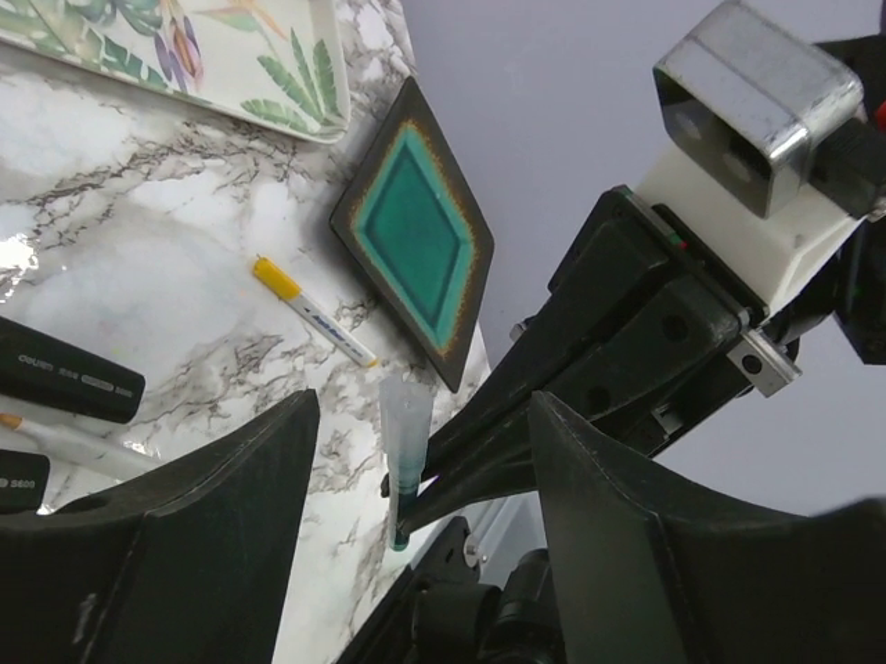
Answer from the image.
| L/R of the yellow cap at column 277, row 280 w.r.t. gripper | left |
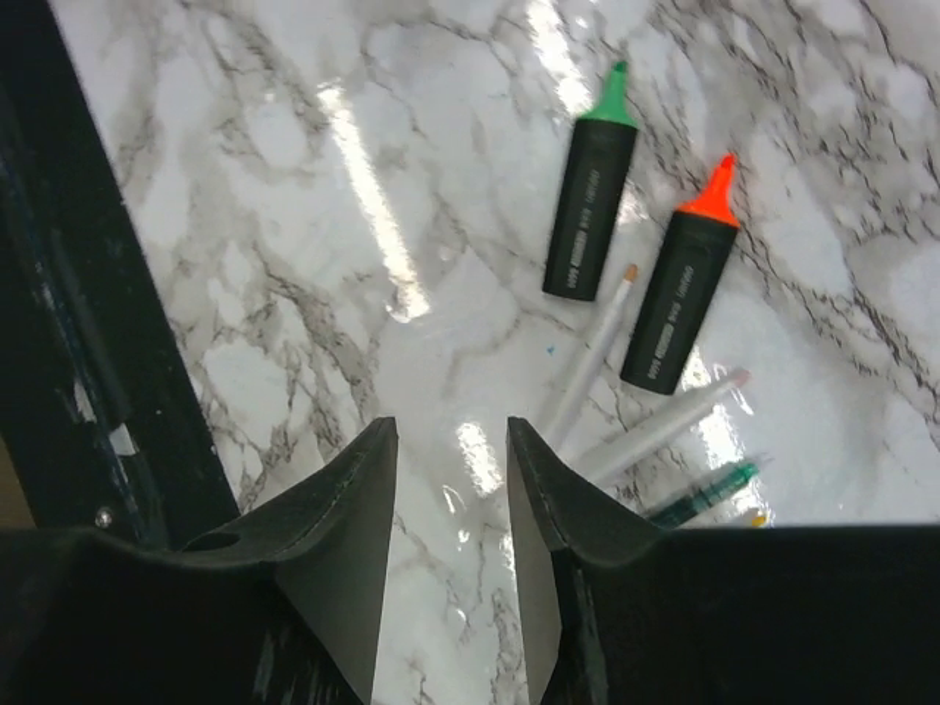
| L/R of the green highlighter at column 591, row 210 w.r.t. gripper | right |
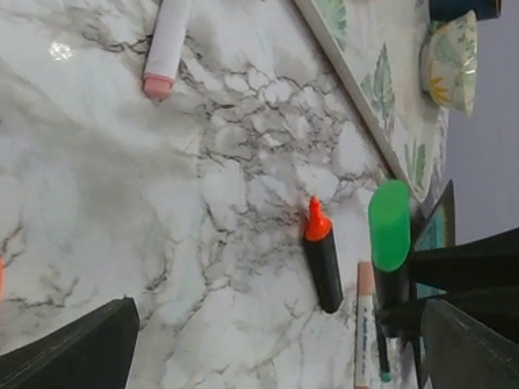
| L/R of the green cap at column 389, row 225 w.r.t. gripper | right |
